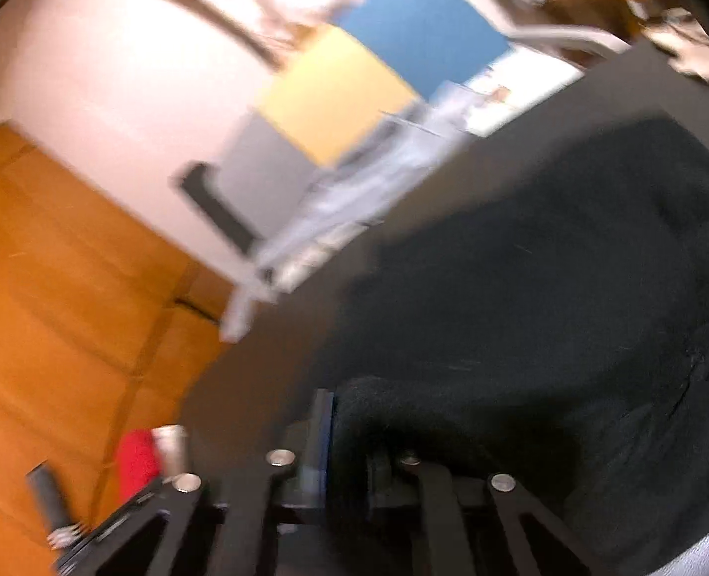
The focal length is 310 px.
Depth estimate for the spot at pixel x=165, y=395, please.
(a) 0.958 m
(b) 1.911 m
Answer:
(a) 0.958 m
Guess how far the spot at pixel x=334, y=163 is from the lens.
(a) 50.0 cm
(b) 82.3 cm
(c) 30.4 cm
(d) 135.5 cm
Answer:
(b) 82.3 cm
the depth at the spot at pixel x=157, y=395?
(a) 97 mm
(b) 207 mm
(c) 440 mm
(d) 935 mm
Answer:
(d) 935 mm
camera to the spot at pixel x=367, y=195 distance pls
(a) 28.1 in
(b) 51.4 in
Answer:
(a) 28.1 in
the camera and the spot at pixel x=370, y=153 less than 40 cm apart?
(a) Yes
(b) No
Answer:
(b) No
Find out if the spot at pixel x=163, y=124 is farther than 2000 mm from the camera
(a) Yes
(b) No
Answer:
(b) No
